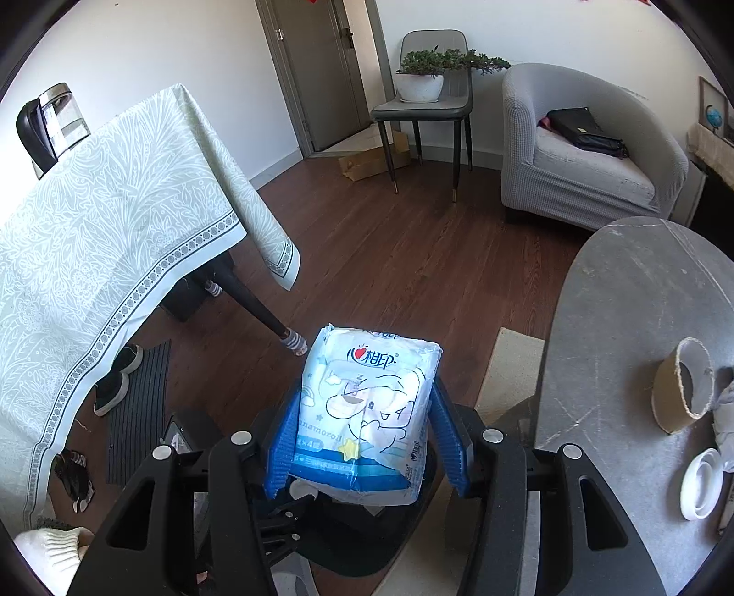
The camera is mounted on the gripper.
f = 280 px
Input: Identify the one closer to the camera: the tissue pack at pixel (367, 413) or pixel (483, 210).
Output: It looks like the tissue pack at pixel (367, 413) is nearer.
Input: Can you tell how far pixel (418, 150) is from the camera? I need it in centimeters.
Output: Somewhere near 140.8 centimeters.
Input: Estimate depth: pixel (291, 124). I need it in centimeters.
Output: It's 174.3 centimeters away.
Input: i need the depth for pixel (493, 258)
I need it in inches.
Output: Roughly 35.0 inches from the viewpoint.
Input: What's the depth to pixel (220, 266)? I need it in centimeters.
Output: Somewhere near 52.4 centimeters.
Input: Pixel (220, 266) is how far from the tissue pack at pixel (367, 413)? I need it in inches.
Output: Just about 21.2 inches.
